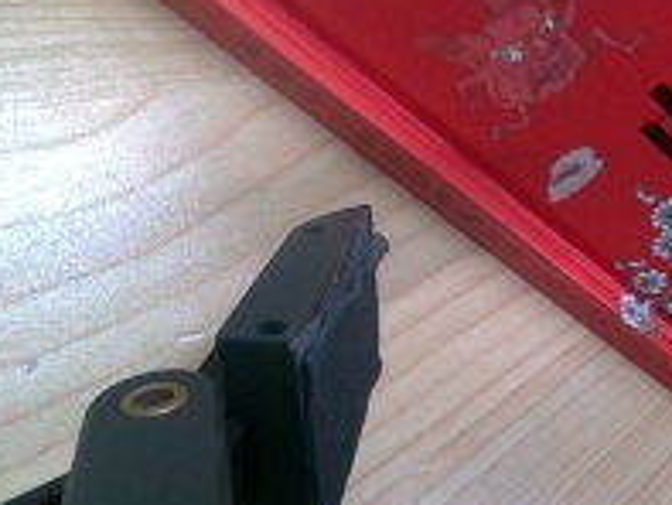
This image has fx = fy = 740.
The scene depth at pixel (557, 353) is 14.8 centimeters.
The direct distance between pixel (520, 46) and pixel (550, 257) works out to 4.9 centimeters.
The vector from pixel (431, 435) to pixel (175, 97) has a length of 7.0 centimeters.
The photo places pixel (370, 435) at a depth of 12.2 centimeters.
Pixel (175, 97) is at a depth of 12.3 centimeters.
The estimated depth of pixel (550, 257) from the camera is 14.0 centimeters.
